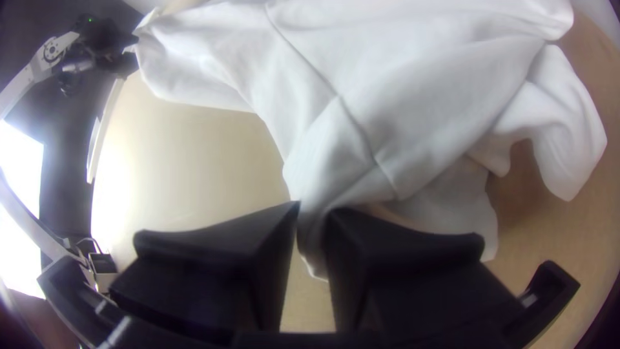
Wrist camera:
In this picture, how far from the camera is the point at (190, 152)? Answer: 8.1 inches
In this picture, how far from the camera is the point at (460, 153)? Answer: 4.2 inches
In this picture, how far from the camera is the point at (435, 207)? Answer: 4.4 inches
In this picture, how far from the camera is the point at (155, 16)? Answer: 16.6 inches
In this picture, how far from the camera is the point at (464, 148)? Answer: 4.1 inches
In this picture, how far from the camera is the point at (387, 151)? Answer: 4.5 inches
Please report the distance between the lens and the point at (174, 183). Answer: 8.2 inches
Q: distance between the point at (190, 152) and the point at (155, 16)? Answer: 20.7 inches
